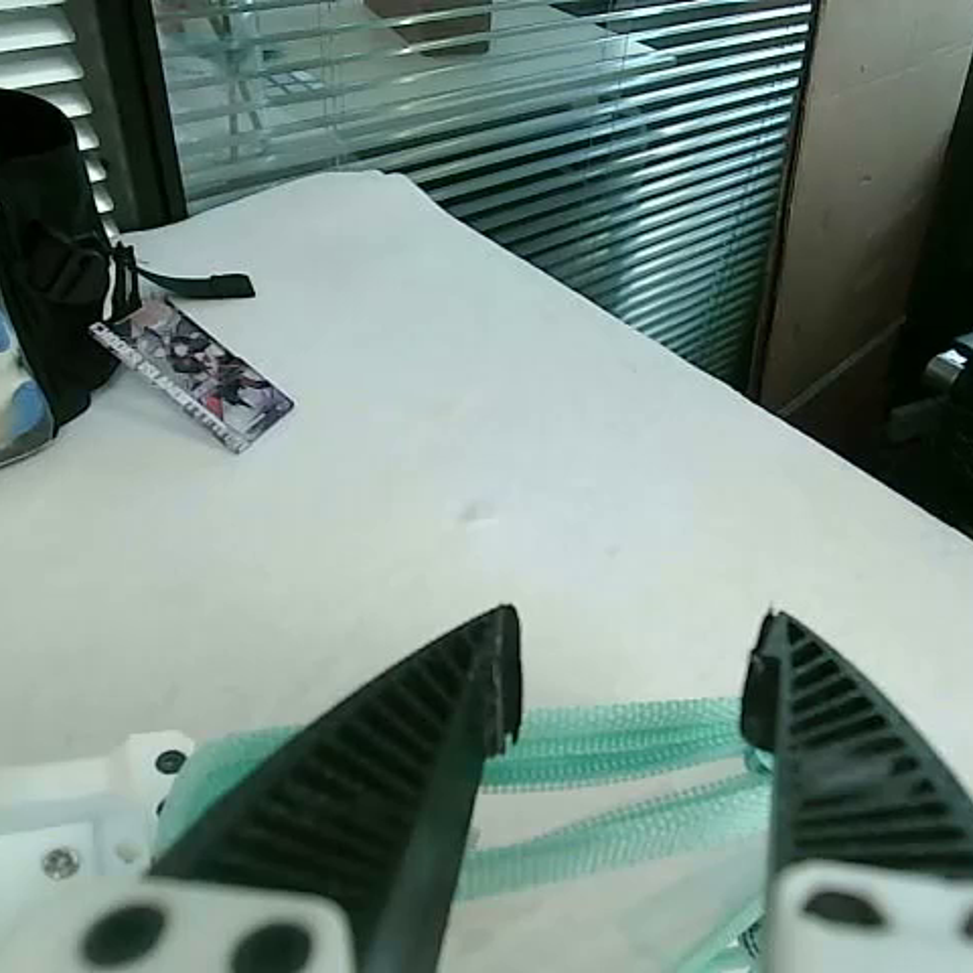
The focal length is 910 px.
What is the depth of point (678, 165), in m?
0.958
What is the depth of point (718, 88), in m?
0.938
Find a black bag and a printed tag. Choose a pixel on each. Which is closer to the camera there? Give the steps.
Black bag: pixel (17, 223), depth ≈ 41.6 cm
Printed tag: pixel (191, 367), depth ≈ 48.2 cm
Depths: 41.6 < 48.2
Closer: black bag
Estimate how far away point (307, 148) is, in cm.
69.2
